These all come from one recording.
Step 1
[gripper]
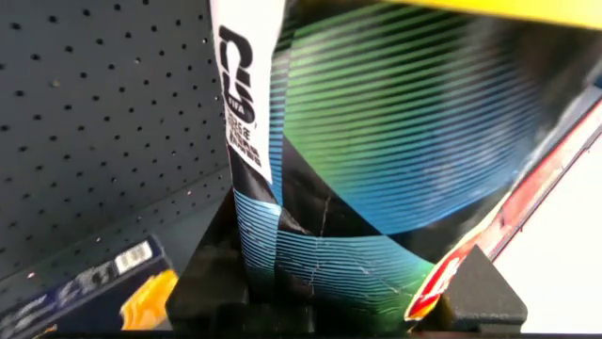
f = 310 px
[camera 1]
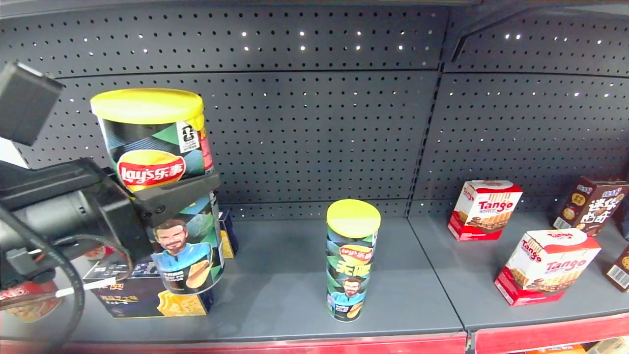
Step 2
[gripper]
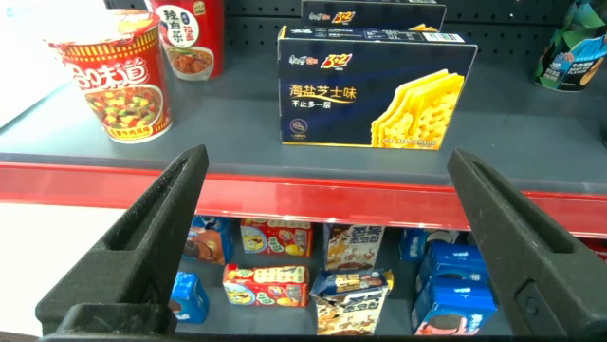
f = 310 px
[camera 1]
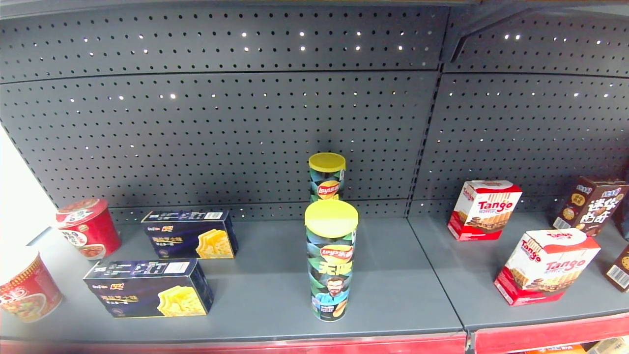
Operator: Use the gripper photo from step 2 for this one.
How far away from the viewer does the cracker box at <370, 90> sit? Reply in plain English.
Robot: That's 0.264 m.
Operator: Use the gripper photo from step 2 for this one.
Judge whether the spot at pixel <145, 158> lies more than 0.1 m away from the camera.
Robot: yes
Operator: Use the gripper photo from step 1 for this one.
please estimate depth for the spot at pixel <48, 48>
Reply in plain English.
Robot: Approximately 0.228 m.
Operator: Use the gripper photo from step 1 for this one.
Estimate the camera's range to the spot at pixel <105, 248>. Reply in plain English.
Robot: Looks like 0.371 m.
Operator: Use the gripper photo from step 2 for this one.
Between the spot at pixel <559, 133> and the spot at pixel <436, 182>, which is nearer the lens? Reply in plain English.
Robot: Should be the spot at pixel <436, 182>.
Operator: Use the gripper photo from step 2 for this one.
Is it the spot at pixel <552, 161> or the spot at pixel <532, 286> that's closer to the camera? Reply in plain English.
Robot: Looks like the spot at pixel <532, 286>.
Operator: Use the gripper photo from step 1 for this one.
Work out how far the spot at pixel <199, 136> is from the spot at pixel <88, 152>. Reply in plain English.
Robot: Around 0.112 m.
